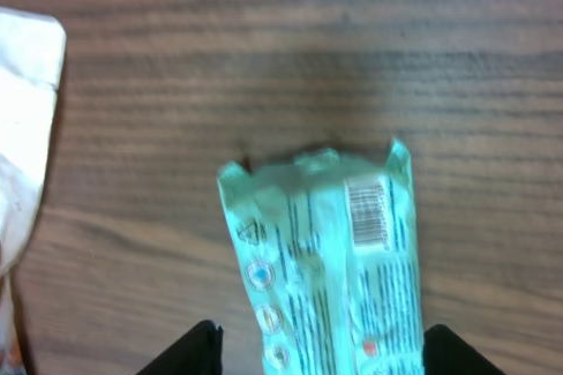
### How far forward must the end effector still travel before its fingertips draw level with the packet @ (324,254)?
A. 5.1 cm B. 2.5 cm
A

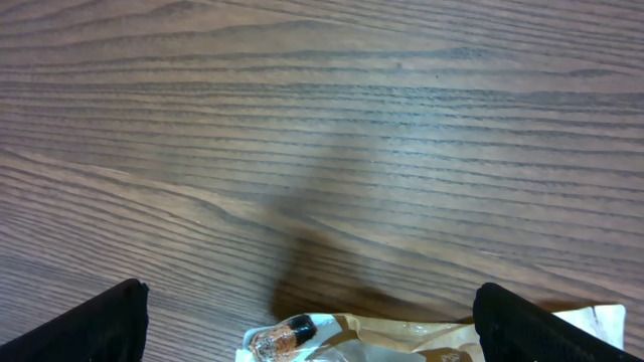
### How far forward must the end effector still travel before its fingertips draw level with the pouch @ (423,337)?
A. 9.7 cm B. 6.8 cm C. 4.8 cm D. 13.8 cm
B

